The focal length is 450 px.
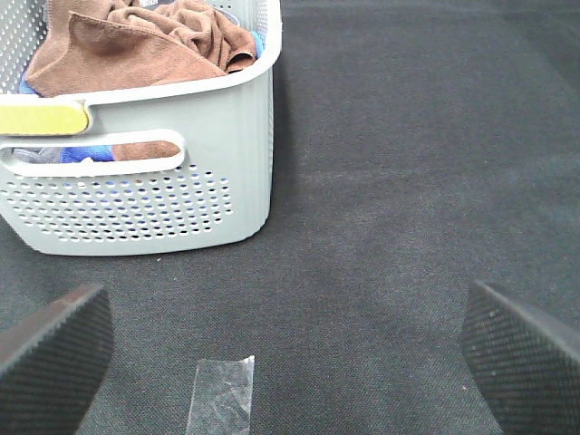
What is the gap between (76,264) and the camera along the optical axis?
1.346 feet

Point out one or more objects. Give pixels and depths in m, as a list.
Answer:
- grey perforated basket (164,194): 0.341 m
- brown towel (137,41): 0.456 m

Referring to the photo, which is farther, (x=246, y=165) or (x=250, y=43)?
(x=250, y=43)

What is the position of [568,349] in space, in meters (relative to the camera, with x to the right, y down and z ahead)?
(0.053, 0.028, 0.085)

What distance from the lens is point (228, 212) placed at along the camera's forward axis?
0.380m

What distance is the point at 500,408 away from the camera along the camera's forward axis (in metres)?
0.105

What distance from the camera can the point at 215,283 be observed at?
1.308ft

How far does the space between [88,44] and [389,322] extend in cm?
40.0

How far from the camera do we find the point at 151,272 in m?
0.405

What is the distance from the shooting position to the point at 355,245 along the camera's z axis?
1.393 feet

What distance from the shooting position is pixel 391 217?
1.464ft

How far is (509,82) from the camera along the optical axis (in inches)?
23.31

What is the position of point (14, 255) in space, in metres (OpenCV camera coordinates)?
(-0.252, 0.053, 0.416)

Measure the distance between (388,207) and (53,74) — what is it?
37.3 cm

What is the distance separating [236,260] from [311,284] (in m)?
0.073

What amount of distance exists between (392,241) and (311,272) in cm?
8.6

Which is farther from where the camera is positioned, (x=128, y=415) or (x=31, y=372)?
(x=128, y=415)

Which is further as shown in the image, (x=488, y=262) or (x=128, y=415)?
(x=488, y=262)
